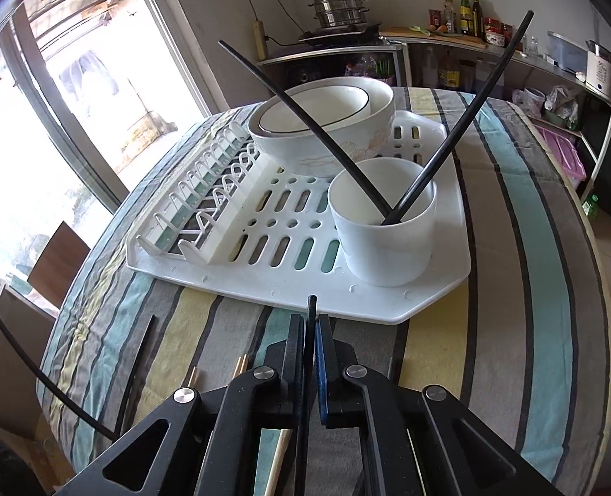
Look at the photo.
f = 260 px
Q: Can you tell how far pixel (268, 104) is from the camera? Tell me briefly.
A: Looks like 27 cm.
Q: Can you tell how far pixel (281, 108) is from the camera? Tell me briefly.
A: Looks like 26 cm.
Q: Can you tell how far pixel (297, 395) is from the camera? Tell me briefly.
A: Looks like 7 cm.
Q: Can you tell how far pixel (459, 151) is from the camera? Tell me briefly.
A: Looks like 25 cm.
